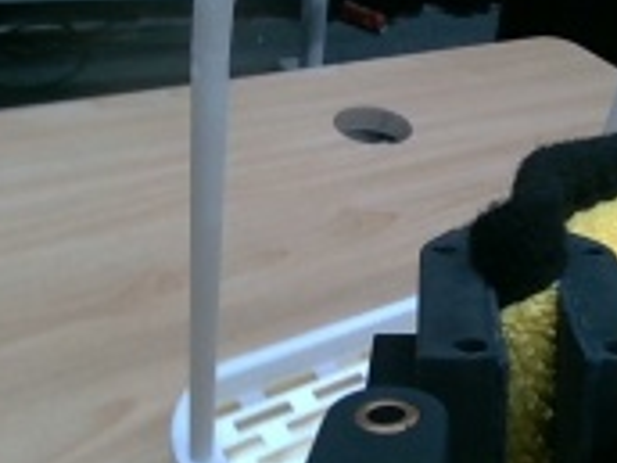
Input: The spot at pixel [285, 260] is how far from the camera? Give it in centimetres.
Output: 37.9 centimetres or so.
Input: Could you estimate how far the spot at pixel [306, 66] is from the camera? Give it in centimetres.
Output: It's roughly 187.6 centimetres from the lens.
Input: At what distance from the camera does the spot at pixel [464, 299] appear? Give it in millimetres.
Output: Maybe 88 millimetres.
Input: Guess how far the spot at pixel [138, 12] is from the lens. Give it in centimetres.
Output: I'd say 208.9 centimetres.
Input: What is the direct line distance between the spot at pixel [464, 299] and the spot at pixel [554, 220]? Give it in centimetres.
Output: Approximately 1.7 centimetres.
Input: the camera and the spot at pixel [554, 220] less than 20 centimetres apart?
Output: Yes.
